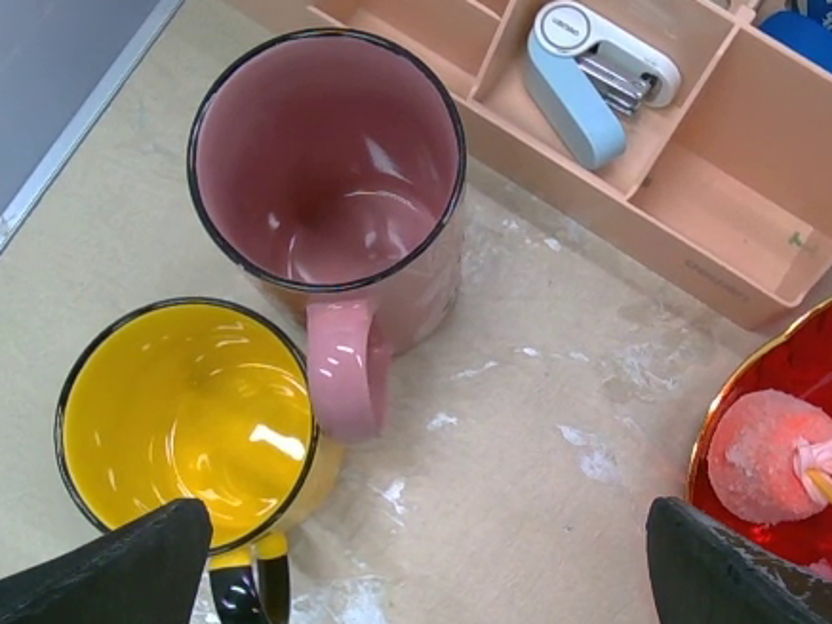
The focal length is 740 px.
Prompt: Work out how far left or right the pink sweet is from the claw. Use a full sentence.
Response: The left-right offset of the pink sweet with respect to the end effector is 13.0 cm to the right.

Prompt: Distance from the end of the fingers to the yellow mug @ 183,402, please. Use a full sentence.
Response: The gap between the jaw tips and the yellow mug @ 183,402 is about 20.7 cm.

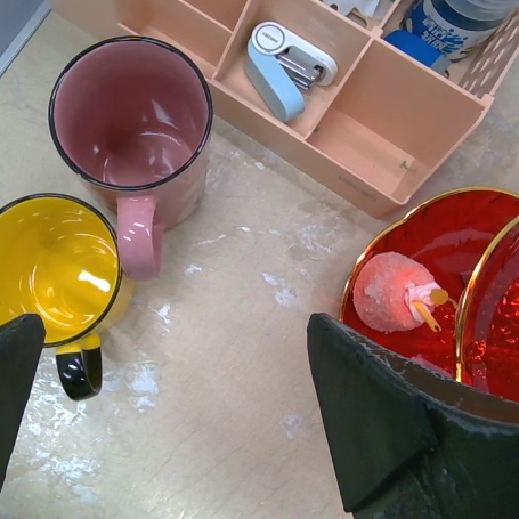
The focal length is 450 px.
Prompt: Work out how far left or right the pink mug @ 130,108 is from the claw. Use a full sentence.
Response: The left-right offset of the pink mug @ 130,108 with respect to the end effector is 3.6 cm to the left.

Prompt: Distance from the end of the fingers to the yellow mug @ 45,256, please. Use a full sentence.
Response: The gap between the jaw tips and the yellow mug @ 45,256 is about 20.7 cm.

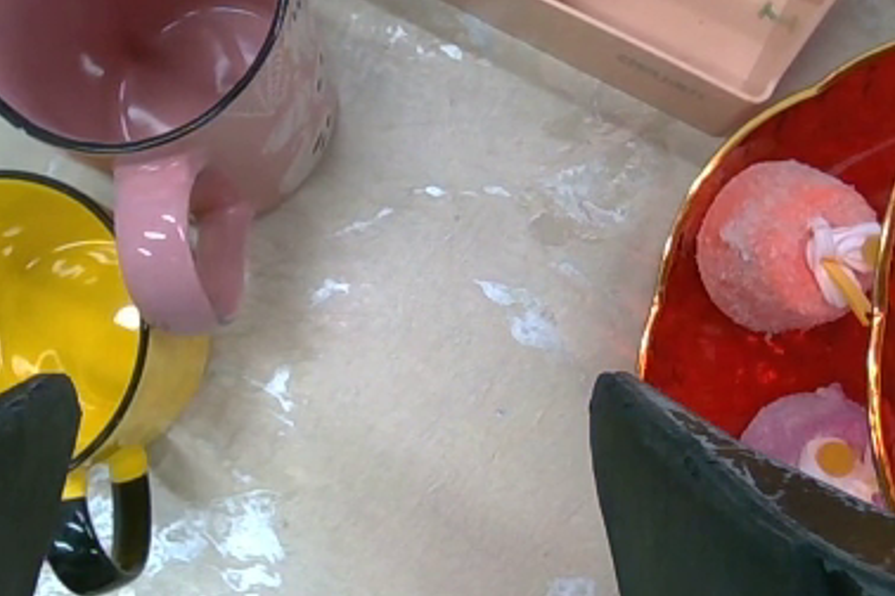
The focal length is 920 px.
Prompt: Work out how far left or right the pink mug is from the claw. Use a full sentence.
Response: The left-right offset of the pink mug with respect to the end effector is 7.5 cm to the left.

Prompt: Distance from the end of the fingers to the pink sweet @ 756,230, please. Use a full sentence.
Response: The gap between the jaw tips and the pink sweet @ 756,230 is about 18.7 cm.

